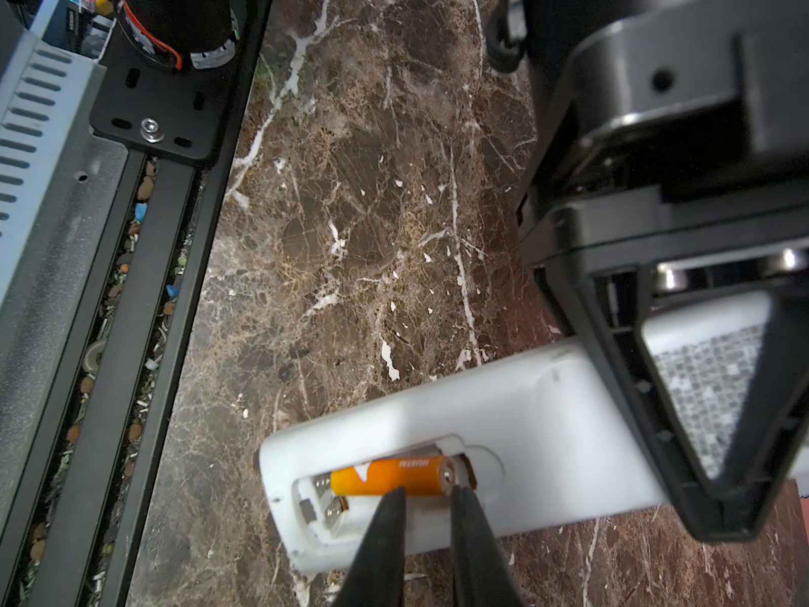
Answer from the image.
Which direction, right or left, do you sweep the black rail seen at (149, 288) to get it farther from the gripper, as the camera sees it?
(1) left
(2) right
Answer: (1)
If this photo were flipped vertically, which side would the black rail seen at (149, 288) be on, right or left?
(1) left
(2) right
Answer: (1)
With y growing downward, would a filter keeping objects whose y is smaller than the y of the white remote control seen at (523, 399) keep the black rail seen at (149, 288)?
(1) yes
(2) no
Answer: (1)
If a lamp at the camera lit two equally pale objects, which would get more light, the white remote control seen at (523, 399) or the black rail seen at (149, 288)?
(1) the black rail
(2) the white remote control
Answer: (2)
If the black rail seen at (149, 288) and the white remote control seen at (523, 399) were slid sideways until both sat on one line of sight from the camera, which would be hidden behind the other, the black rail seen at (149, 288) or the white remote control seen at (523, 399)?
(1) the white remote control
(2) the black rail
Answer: (2)
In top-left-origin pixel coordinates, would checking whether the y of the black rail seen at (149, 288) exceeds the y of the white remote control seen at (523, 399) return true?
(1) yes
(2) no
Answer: (2)
